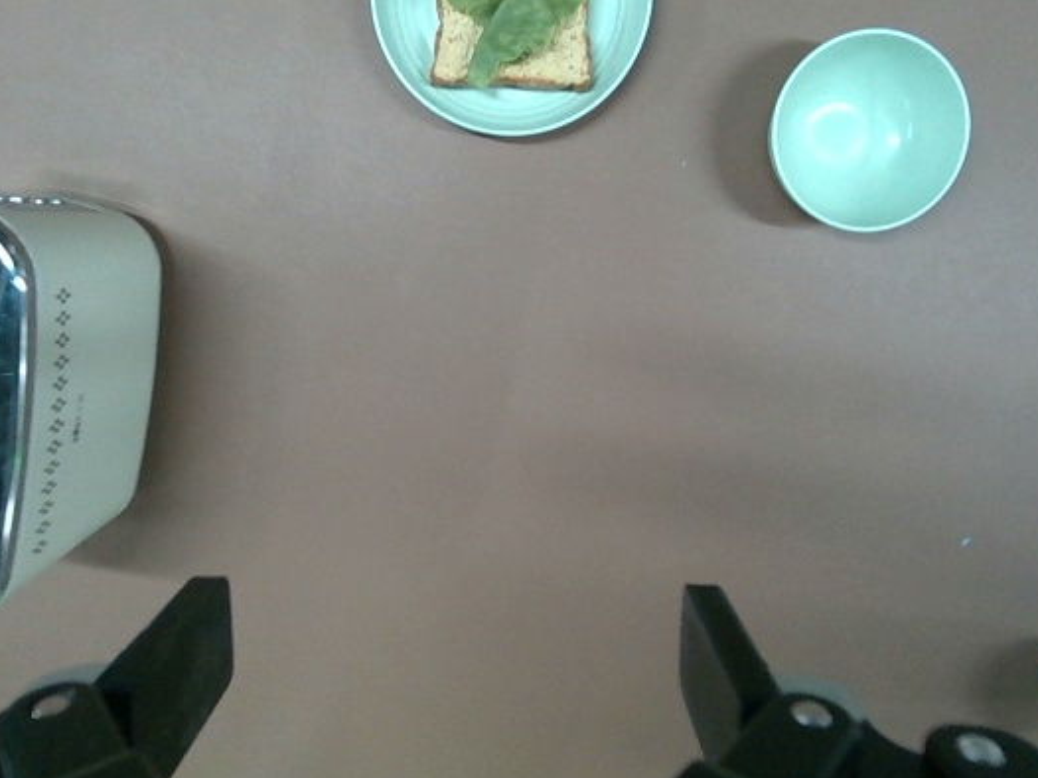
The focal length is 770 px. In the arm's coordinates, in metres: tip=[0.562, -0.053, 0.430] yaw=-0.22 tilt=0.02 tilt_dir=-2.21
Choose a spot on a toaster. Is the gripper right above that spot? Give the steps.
Toaster: at (4, 397)
Where the gripper would land: (497, 358)
Gap right in the image ≈ -0.272 m
Gap up in the image ≈ 0.007 m (measured in the arm's xy plane; from this camera angle, the point appears below the landing spot)
Image right, in the arm's axes = (cos(yaw), sin(yaw)) = (cos(-0.22), sin(-0.22)) = (0.976, -0.218)
Image up, in the arm's axes = (-sin(yaw), cos(yaw)) = (0.218, 0.976)
Move = gap right · image right + gap up · image up = -0.272 · (0.976, -0.218) + 0.007 · (0.218, 0.976) = (-0.264, 0.066) m
New position = tip + move = (0.562, -0.053) + (-0.264, 0.066) = (0.298, 0.013) m
Distance to move = √((-0.264)² + 0.066²) = 0.272 m
Lined up (within 0.02 m)? 0.272 ≥ 0.02, so no
